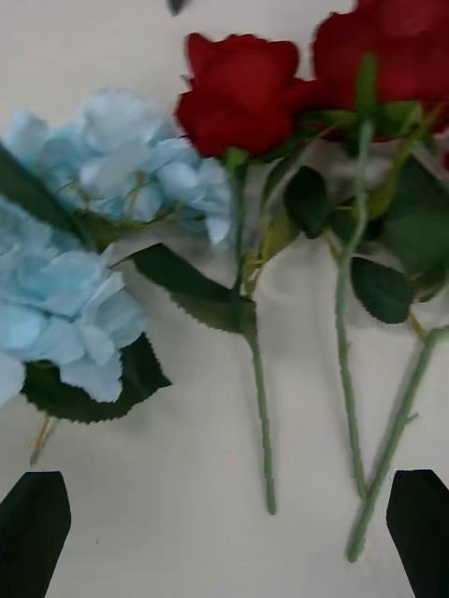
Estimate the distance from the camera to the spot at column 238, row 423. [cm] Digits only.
26.9
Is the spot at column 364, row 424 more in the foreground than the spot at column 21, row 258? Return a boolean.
False
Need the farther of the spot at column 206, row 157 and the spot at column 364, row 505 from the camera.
spot at column 364, row 505
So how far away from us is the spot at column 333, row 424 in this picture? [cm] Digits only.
25.6
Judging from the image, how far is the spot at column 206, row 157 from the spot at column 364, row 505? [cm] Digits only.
25.6
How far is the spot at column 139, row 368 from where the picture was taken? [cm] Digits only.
27.9
